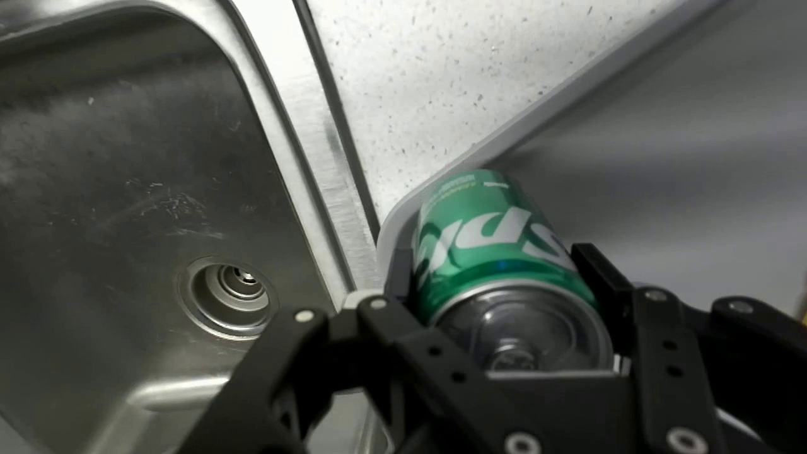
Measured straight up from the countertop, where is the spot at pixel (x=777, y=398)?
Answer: About 0.17 m
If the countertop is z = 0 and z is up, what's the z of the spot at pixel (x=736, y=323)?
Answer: About 0.16 m
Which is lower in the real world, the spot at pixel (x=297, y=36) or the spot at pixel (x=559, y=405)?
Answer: The spot at pixel (x=297, y=36)
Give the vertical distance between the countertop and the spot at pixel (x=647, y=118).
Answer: About 0.00 m
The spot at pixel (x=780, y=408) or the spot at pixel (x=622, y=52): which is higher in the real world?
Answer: The spot at pixel (x=780, y=408)
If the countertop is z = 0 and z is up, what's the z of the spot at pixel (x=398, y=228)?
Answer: About 0.02 m
